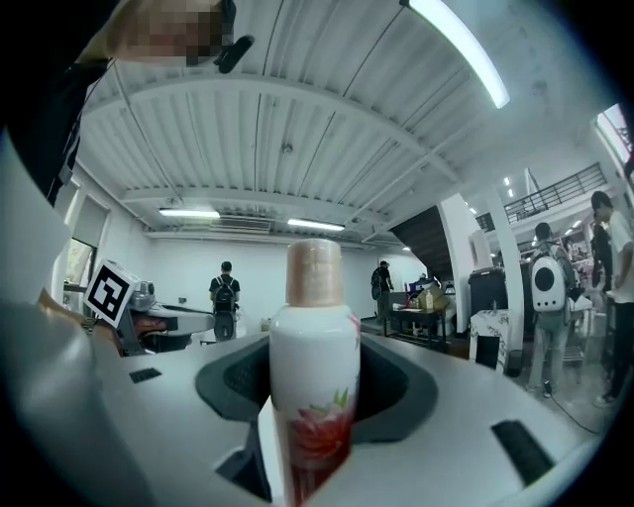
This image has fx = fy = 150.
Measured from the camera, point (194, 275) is 9.6 ft away.
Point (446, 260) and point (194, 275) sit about 20.9 ft from each other.
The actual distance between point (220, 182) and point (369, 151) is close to 7.2 ft.
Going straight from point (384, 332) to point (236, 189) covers 11.8 ft.
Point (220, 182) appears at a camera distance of 6.4 ft.
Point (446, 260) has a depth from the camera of 10.8 ft.
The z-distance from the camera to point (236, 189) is 7.0 ft.
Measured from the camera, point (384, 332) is 8.1 ft away.
